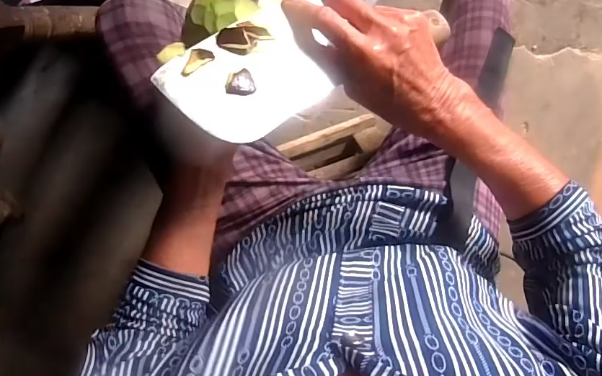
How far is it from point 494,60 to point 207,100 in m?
0.38

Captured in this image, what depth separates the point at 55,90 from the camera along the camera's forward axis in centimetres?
80.7

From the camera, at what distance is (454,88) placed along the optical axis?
0.31 metres

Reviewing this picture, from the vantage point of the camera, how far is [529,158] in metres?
0.32

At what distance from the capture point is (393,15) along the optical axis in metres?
0.28

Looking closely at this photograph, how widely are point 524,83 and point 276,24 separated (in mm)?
800

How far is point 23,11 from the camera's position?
15.70 inches

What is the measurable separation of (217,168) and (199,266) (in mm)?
93

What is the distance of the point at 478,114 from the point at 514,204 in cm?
8.3

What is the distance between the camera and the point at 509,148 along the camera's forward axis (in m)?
0.32

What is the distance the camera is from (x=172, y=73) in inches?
10.52

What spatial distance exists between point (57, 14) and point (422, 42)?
0.46 meters

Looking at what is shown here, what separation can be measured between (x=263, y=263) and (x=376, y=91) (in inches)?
8.25

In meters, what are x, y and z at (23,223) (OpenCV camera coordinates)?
(-0.645, 0.111, 0.901)

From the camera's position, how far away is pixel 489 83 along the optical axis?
491 mm

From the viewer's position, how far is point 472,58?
493mm

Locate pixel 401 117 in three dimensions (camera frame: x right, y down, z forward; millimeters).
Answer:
(73, -48, 309)

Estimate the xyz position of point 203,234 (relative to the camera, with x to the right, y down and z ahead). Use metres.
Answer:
(-0.084, 0.042, 0.381)
